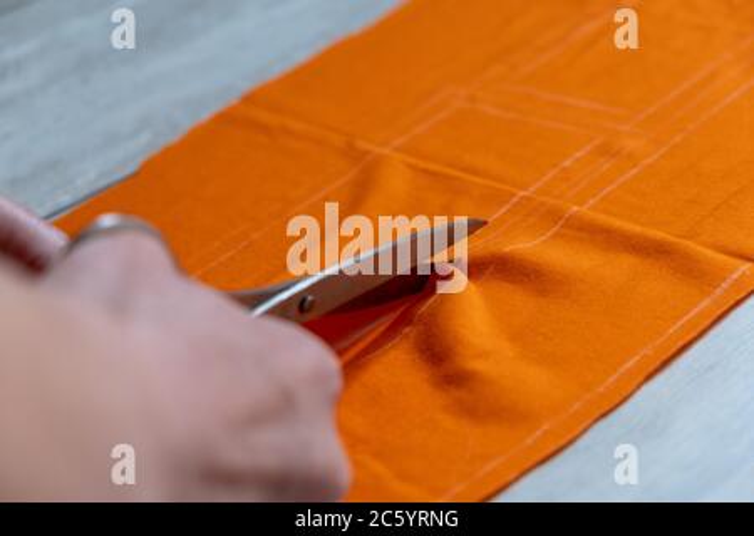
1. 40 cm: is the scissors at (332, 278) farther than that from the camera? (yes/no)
yes
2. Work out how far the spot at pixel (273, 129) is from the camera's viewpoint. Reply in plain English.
The range from the camera to the spot at pixel (273, 129) is 111.8 cm.
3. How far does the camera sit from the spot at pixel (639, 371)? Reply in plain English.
The spot at pixel (639, 371) lies at roughly 87.6 cm from the camera.
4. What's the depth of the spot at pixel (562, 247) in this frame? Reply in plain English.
In camera coordinates, the spot at pixel (562, 247) has a depth of 96.2 cm.
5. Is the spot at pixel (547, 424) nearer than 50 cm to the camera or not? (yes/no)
no
